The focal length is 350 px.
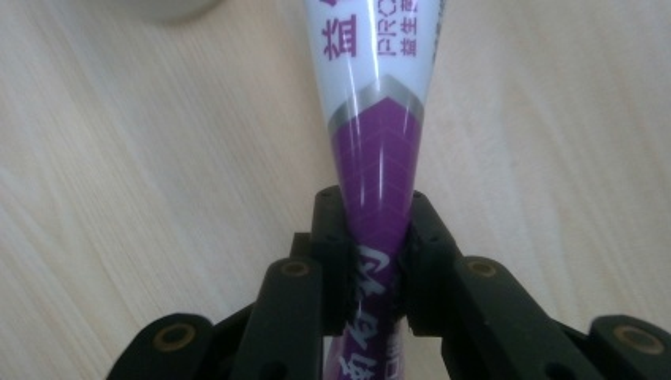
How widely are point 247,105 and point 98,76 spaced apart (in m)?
0.06

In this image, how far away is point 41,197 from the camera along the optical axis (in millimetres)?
142

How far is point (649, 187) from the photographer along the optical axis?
13.5 centimetres

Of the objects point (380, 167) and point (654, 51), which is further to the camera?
point (654, 51)

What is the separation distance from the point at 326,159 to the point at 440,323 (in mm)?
78

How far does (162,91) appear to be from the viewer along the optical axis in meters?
0.13

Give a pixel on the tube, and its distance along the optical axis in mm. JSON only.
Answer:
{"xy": [379, 159], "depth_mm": 74}

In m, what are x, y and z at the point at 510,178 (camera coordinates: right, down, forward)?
(0.069, -0.005, 0.136)

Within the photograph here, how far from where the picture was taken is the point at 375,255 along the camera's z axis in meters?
0.08

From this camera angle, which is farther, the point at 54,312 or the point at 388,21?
the point at 54,312

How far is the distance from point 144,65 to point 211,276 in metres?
0.09

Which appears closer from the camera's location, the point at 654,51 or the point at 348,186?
the point at 348,186

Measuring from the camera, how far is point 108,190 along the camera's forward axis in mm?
141

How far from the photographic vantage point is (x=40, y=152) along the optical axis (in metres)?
0.14

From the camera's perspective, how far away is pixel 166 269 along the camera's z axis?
145 millimetres

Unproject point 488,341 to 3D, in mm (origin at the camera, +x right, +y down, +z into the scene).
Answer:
(24, 24, 53)

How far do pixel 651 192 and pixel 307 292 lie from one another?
0.15 metres

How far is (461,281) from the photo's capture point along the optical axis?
0.07 m
